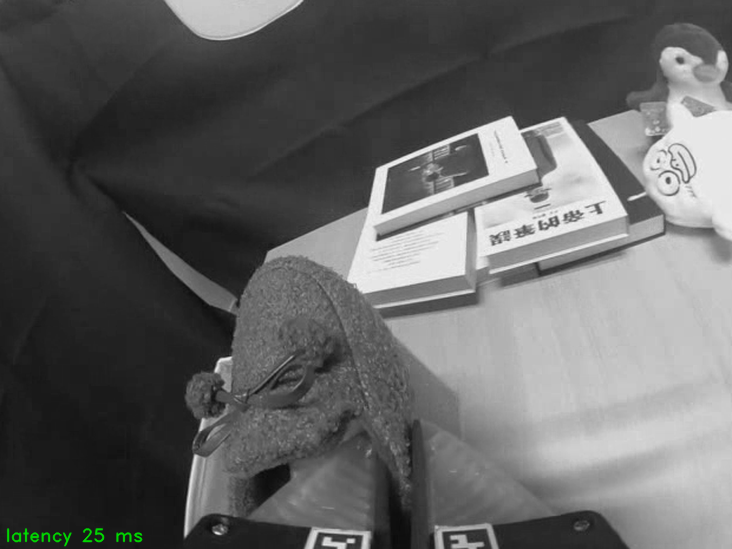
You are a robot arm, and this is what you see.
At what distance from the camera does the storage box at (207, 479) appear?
27.3 cm

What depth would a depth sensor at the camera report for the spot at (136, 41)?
53.2 cm

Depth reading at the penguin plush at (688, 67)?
26.2 cm

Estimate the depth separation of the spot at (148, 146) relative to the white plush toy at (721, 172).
48.0 cm

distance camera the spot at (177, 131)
70.7 cm

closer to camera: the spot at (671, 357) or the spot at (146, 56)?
The spot at (671, 357)

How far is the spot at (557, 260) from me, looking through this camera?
39.7 cm

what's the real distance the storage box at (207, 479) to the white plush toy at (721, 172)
59.4 cm

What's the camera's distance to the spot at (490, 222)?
42.5 cm

